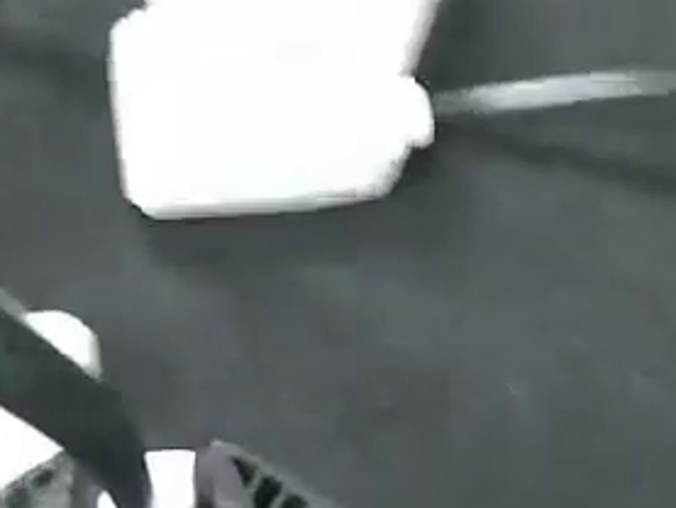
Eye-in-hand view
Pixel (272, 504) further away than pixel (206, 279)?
No.
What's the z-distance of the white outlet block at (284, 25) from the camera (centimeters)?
19.2 cm.
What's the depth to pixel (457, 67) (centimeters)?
23.0 cm.
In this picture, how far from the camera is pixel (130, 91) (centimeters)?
19.3 cm.
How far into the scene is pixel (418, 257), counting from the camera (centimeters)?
21.2 cm.
